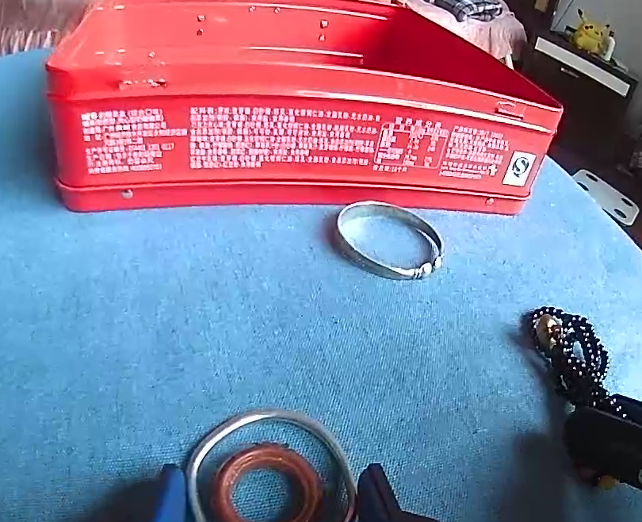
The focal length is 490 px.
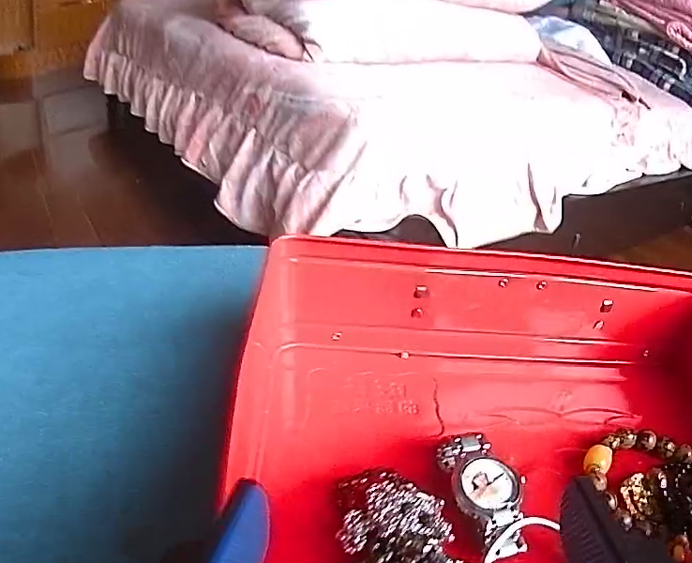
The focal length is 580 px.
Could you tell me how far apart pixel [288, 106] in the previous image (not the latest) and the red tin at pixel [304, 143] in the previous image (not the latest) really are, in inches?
0.7 inches
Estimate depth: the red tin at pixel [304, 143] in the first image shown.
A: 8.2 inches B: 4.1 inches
A
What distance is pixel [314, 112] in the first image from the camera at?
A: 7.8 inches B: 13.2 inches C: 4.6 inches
A
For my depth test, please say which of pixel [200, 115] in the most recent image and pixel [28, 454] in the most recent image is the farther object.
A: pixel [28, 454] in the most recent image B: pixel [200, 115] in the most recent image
B
